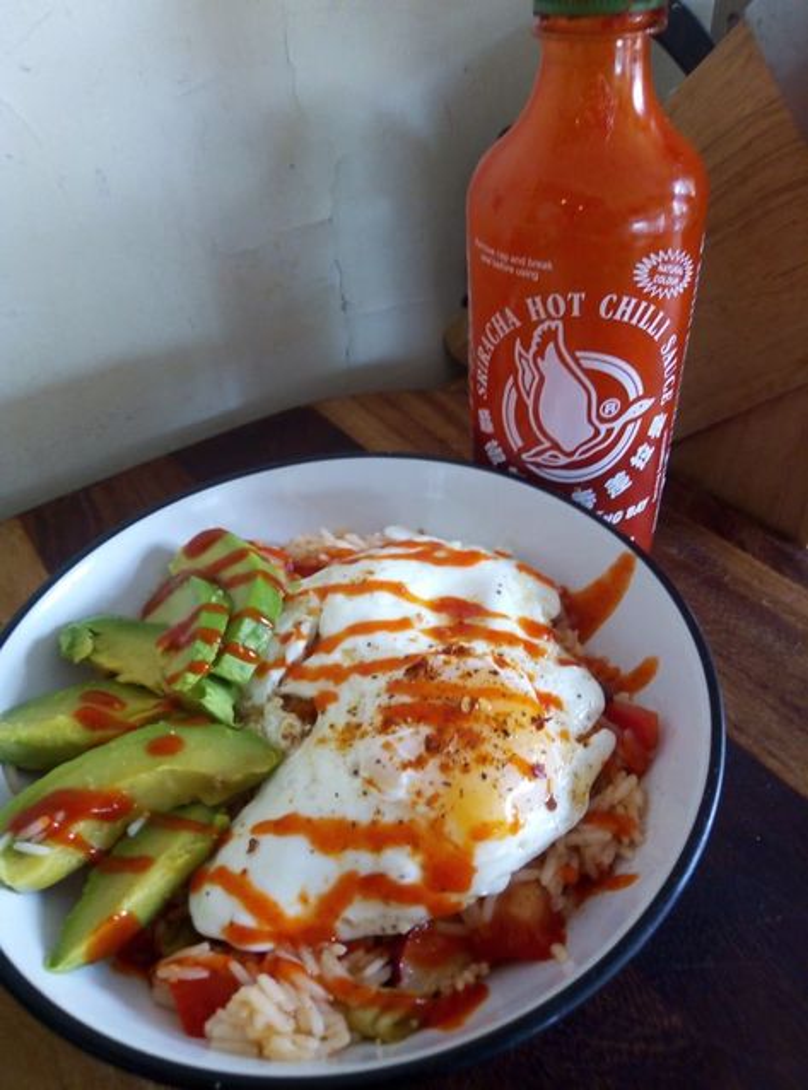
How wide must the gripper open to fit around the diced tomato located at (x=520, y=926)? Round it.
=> 2 centimeters.
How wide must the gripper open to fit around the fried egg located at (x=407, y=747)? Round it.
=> 12 centimeters.
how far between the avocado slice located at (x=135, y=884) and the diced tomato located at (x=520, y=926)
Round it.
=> 9 centimeters.
